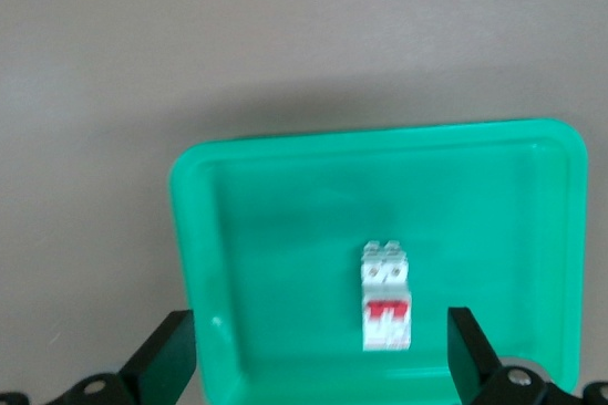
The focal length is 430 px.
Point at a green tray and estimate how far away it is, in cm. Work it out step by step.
Pixel: (481, 201)
Opposite edges: (187, 287), (583, 261)
Span in pixels = sqrt((583 - 187)^2 + (287 - 261)^2) = 397 px
Actual span ≈ 33.9 cm
Depth = focal length * actual span / span in pixels = 430 * 33.9 / 397 = 36.7 cm
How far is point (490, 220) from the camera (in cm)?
37.6
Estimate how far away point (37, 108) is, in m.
0.36
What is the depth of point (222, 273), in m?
0.39
